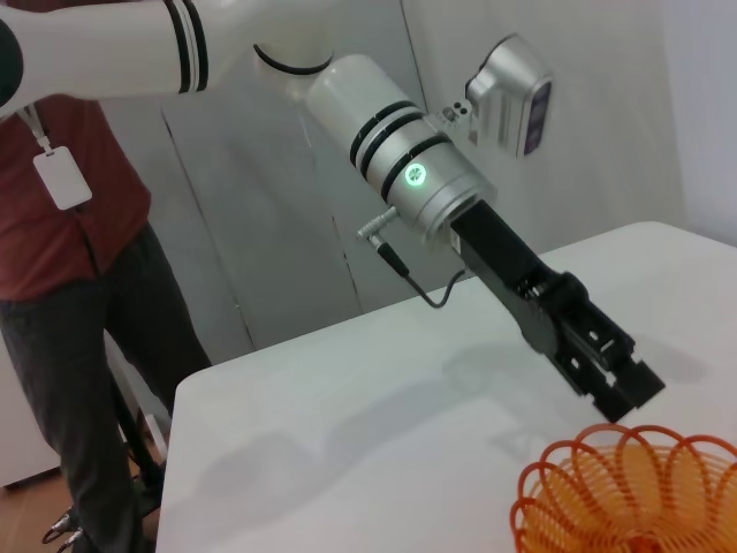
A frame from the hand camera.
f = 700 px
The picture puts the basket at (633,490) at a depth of 39.8 cm.
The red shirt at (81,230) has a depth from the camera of 116.8 cm.
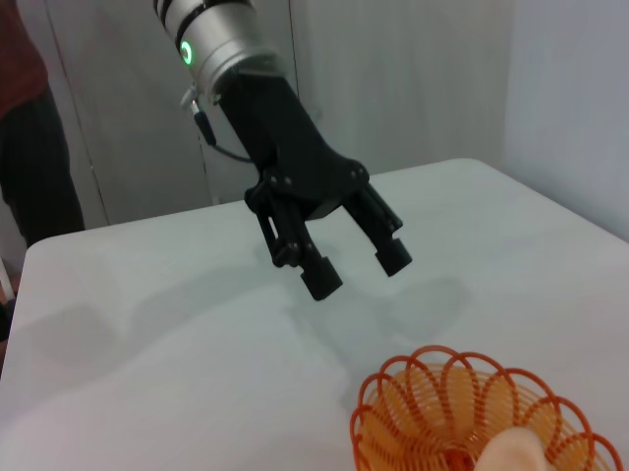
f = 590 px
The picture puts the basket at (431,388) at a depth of 39.4 cm.
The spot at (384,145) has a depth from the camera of 153.8 cm.
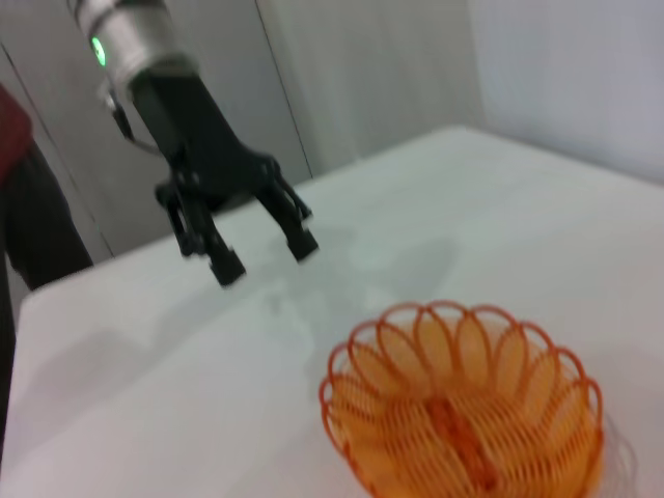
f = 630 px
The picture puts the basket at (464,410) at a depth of 37.1 cm.
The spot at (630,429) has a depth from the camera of 37.7 cm.
